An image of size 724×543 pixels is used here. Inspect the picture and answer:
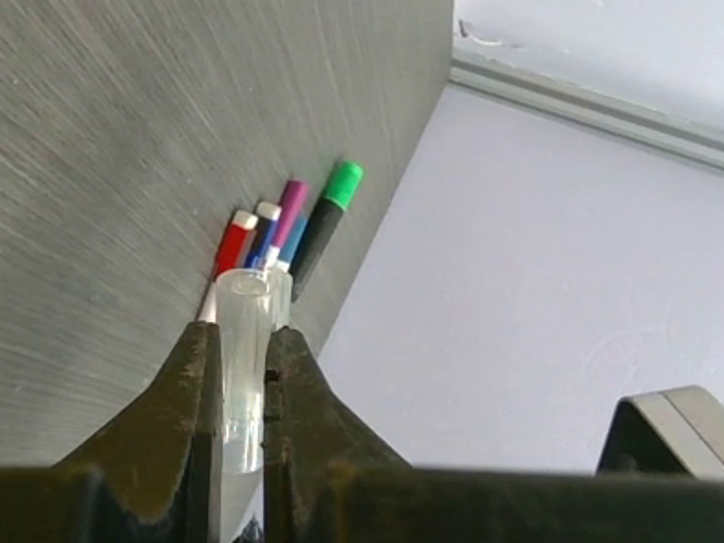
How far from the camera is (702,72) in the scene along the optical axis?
73.6cm

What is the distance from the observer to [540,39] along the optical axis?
77.6cm

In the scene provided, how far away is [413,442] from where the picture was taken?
0.77 meters

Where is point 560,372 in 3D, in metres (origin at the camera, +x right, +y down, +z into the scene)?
(0.183, 0.095, 0.784)

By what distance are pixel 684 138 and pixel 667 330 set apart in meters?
0.19

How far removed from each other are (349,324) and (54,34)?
1.964 feet

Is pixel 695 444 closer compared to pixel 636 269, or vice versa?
pixel 695 444

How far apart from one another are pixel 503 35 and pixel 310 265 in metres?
0.37

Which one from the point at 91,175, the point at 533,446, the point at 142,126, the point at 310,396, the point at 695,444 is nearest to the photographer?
the point at 310,396

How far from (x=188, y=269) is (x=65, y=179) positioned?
13.4 cm

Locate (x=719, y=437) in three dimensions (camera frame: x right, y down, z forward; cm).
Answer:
(9.0, 4.2, 21.7)

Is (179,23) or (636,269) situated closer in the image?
(179,23)

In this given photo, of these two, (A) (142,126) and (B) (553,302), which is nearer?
(A) (142,126)

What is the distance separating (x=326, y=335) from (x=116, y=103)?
1.742 feet

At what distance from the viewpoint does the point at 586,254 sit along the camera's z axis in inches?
31.97

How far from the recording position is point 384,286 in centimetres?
81.4

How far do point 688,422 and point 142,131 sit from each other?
0.672ft

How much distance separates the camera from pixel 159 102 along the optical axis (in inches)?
11.68

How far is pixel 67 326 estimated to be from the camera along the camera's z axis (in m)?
0.30

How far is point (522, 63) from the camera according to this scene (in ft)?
2.72

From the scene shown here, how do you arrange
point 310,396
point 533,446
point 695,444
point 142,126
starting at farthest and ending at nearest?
1. point 533,446
2. point 142,126
3. point 695,444
4. point 310,396

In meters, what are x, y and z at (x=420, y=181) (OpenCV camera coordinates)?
(0.058, -0.094, 0.840)

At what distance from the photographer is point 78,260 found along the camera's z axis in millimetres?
286
